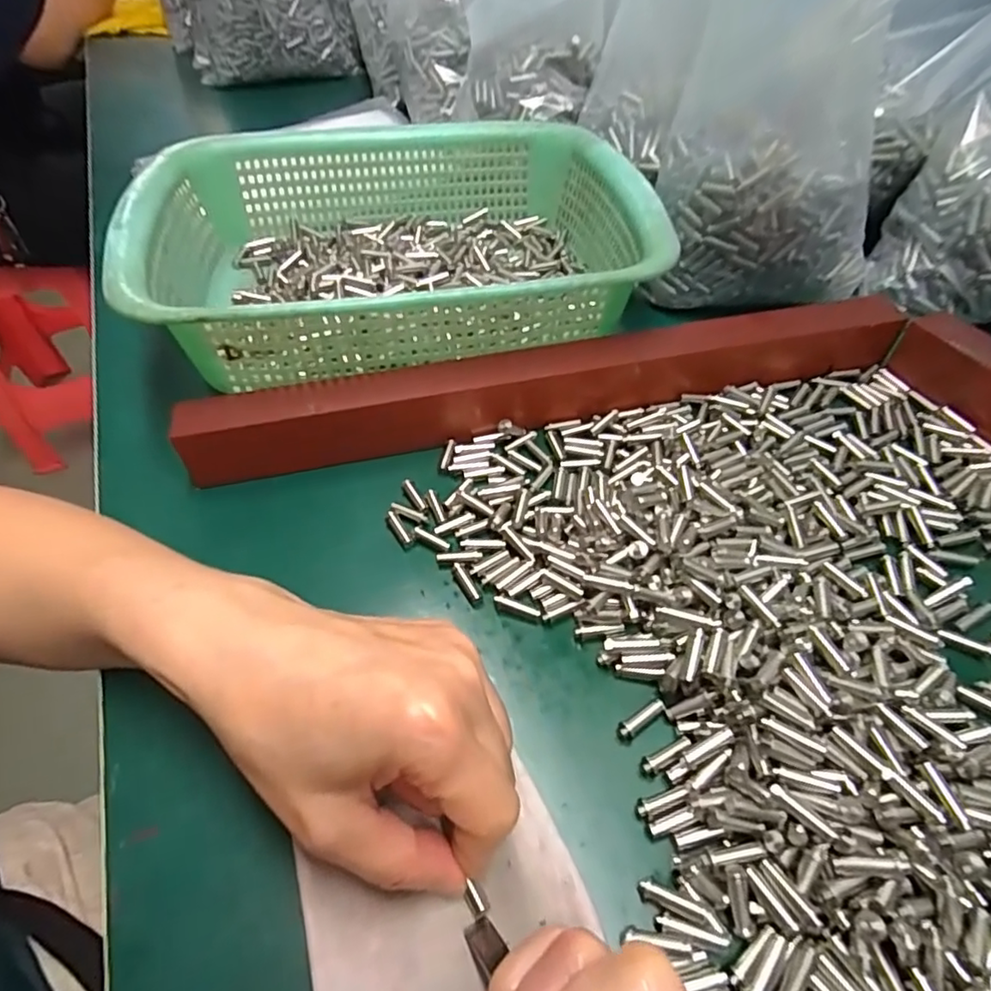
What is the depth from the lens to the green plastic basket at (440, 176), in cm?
37.4
